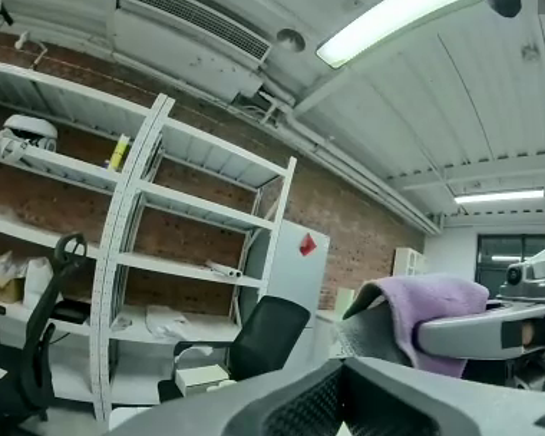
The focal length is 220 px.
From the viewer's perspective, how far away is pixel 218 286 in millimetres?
2005

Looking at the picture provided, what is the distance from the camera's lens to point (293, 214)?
2504 mm

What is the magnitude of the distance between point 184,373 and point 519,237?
5.367 m

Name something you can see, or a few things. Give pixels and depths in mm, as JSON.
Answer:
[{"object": "cloth", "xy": [419, 309], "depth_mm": 125}]

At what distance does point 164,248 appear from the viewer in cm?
184.9

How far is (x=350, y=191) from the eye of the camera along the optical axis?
2.970 meters

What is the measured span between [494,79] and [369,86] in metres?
1.094

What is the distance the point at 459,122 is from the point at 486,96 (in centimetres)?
42.8

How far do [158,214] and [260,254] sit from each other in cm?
92.6

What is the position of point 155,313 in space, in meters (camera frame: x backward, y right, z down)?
(-1.432, -0.850, 0.627)

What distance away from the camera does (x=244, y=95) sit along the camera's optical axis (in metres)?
1.996

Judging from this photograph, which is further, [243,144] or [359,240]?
[359,240]

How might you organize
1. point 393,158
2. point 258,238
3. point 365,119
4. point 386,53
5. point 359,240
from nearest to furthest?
point 386,53
point 258,238
point 365,119
point 393,158
point 359,240

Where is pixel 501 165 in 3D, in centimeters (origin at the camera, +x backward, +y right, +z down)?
(-166.3, 259.7, -76.7)

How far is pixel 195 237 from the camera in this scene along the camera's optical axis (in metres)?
1.977

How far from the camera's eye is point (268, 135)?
2.449 metres

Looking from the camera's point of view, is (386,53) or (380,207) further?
(380,207)

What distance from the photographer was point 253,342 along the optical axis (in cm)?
107.7
